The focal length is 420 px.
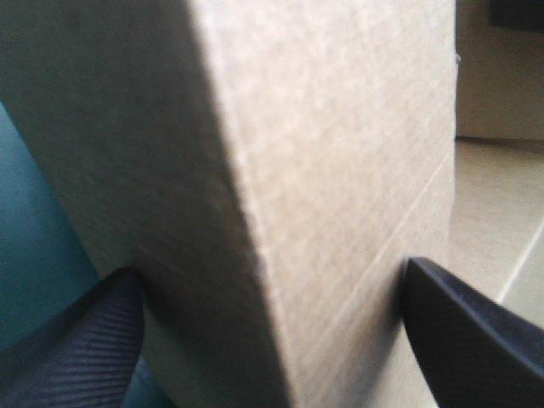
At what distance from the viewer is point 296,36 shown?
0.067 metres

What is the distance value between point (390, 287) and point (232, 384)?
49mm

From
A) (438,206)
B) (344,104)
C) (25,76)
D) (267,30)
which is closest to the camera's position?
(267,30)

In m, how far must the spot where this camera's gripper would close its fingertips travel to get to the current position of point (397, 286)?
0.035

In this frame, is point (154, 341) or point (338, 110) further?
point (154, 341)

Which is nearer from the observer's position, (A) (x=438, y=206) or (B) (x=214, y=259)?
(B) (x=214, y=259)

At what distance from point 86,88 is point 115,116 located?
0.010 metres

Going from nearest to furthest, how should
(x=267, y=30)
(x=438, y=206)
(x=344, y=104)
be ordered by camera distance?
(x=267, y=30)
(x=344, y=104)
(x=438, y=206)

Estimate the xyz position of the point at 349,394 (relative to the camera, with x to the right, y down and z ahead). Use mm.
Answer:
(20, 52, 103)

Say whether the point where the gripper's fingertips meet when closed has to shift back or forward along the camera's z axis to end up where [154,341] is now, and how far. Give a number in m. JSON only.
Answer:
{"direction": "forward", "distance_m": 0.027}

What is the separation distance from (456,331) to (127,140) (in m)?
0.079

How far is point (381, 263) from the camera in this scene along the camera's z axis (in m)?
0.108

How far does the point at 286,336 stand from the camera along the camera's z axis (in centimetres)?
7.6

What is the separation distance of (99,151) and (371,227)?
65mm

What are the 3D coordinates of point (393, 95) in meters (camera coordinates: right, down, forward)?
(0.030, -0.021, 0.100)

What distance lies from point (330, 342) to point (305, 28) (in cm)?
6.4

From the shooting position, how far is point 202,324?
0.327 ft

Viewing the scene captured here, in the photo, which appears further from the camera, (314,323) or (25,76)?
(25,76)

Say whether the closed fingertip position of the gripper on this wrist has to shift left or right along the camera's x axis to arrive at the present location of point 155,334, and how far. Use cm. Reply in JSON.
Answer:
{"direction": "left", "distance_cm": 3.9}

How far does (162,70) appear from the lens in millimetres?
61

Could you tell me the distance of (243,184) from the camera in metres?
0.062

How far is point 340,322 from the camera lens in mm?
93

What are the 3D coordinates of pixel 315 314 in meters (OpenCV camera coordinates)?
(0.009, 0.026, 0.084)

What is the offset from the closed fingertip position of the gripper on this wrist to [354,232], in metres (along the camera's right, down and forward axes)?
(0.017, -0.021, -0.028)

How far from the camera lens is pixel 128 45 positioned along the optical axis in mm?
65

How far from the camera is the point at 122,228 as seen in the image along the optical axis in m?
0.108

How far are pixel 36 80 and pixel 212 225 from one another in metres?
0.066
